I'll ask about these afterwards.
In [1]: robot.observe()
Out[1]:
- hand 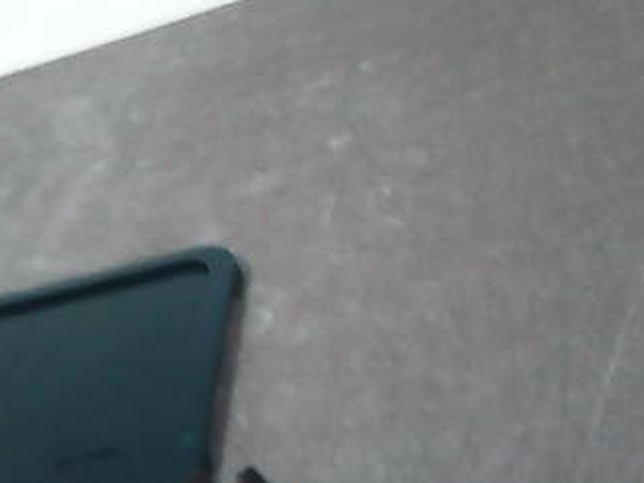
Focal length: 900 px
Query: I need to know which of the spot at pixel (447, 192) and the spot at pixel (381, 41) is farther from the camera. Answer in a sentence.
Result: Given the spot at pixel (447, 192) and the spot at pixel (381, 41), the farther one from the lens is the spot at pixel (381, 41).
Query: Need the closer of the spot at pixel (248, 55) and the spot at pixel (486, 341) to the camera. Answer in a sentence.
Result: Between the spot at pixel (248, 55) and the spot at pixel (486, 341), the lens is nearest to the spot at pixel (486, 341).
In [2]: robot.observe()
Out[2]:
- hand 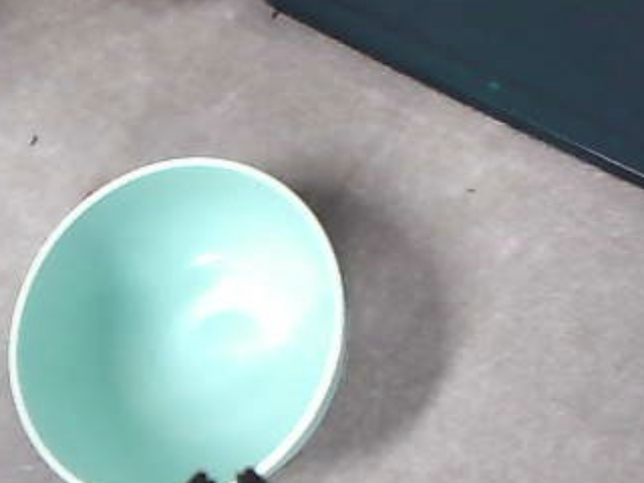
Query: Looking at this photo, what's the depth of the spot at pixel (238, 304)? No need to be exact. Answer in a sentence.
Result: The camera sees the spot at pixel (238, 304) at a depth of 0.35 meters.
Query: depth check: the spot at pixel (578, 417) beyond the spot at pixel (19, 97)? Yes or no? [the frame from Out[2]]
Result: no
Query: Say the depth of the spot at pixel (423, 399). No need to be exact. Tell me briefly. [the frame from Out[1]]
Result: The depth of the spot at pixel (423, 399) is 0.30 meters.
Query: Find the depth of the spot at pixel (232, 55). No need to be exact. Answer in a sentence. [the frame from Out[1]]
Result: Looking through the camera, the spot at pixel (232, 55) is about 0.62 meters away.
